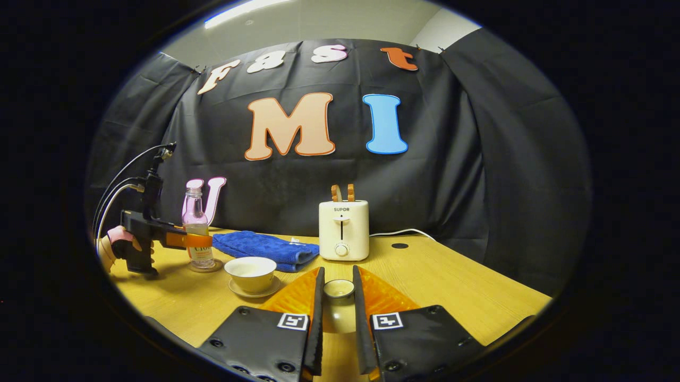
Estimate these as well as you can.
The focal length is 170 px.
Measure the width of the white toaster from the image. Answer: 0.126 m.
